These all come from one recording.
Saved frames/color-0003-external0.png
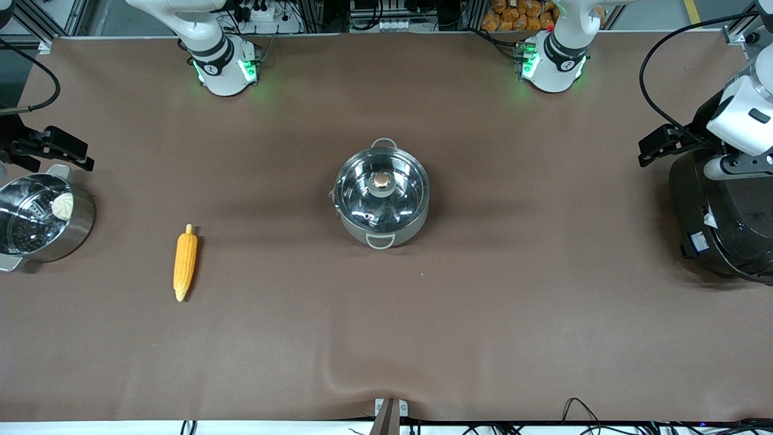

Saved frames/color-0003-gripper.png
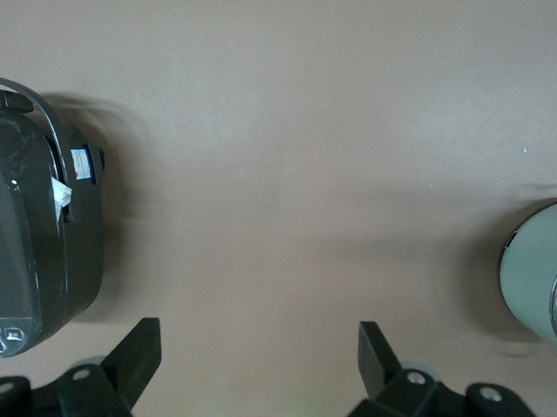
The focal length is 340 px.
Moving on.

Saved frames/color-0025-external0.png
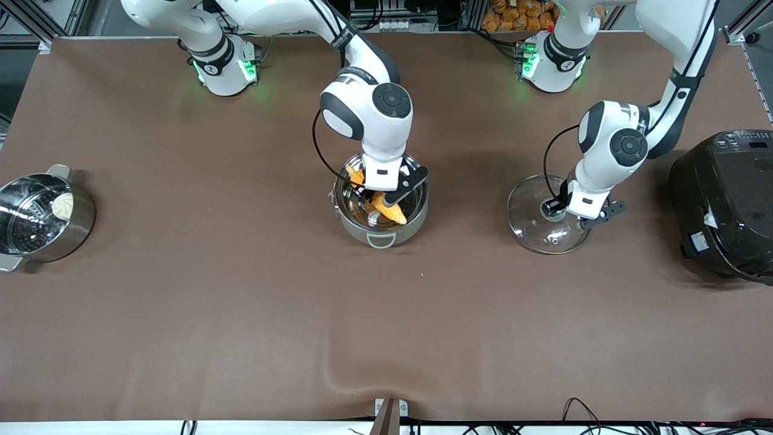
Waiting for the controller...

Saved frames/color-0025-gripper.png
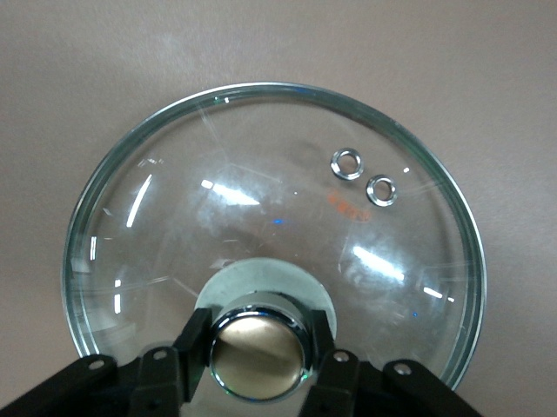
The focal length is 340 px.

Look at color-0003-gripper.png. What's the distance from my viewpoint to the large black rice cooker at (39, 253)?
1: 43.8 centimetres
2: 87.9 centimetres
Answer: 1
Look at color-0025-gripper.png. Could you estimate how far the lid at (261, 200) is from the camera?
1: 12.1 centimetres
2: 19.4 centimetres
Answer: 2
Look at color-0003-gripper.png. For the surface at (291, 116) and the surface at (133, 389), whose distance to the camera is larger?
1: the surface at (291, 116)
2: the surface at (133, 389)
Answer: 1
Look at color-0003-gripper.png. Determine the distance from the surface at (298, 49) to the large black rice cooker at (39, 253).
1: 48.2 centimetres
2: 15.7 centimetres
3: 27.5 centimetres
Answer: 1
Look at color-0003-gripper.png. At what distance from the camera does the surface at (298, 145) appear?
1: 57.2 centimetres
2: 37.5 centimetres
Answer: 1
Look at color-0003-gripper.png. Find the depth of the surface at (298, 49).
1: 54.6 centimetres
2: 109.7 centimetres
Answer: 1
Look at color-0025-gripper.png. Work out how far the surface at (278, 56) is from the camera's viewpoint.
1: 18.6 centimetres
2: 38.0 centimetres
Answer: 1
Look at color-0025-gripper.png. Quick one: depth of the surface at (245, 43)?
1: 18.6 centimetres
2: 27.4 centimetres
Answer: 1
